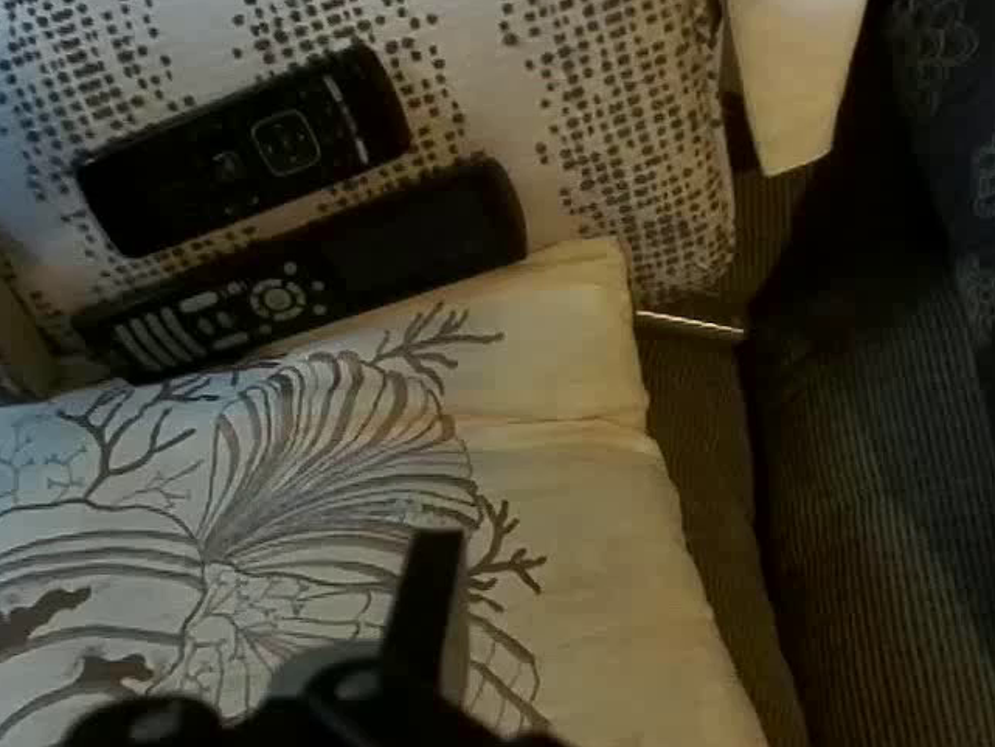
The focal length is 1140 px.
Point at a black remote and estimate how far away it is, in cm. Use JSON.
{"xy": [305, 129], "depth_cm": 52.3}
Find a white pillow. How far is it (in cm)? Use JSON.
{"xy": [154, 530], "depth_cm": 53.0}
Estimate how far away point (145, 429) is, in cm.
57.0
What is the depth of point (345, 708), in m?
0.111
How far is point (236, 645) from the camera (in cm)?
48.8
